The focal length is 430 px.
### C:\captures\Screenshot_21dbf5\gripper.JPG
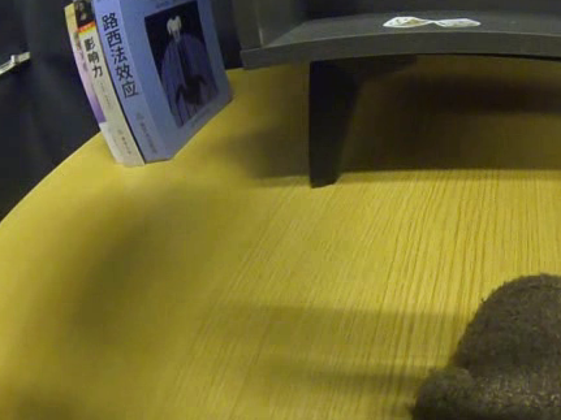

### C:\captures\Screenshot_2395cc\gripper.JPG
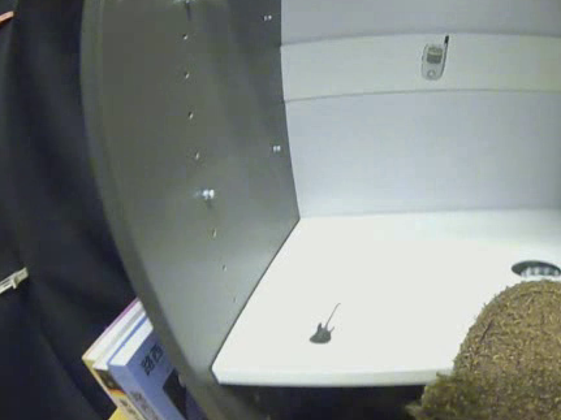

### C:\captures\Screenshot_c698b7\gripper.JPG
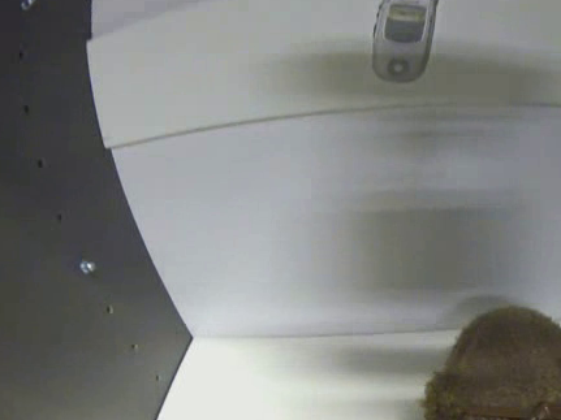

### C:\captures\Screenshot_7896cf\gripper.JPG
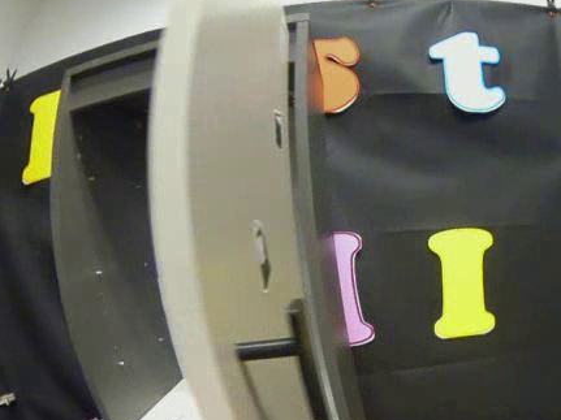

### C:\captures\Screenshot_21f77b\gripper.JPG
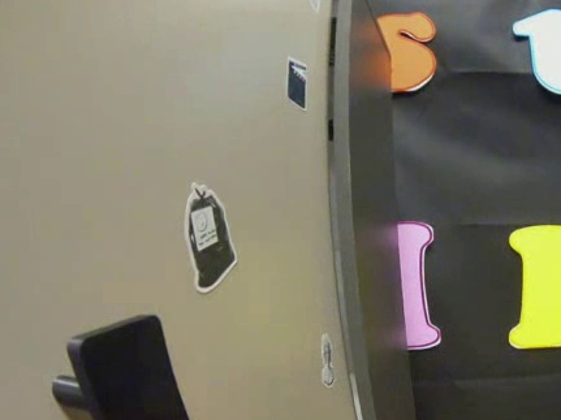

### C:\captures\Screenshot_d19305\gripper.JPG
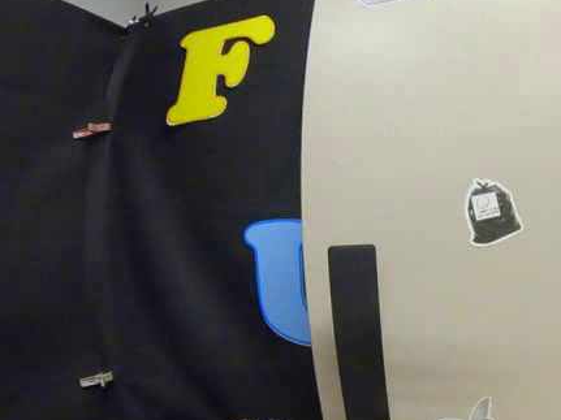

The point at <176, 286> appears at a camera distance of 896 mm.
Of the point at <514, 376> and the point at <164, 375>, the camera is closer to the point at <514, 376>.
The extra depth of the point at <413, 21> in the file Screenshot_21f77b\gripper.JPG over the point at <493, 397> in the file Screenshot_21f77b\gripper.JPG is 180 mm.
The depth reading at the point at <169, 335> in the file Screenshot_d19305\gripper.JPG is 901 mm.
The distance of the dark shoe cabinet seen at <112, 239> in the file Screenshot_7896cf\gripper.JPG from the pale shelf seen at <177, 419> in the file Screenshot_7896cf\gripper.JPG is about 338 mm.
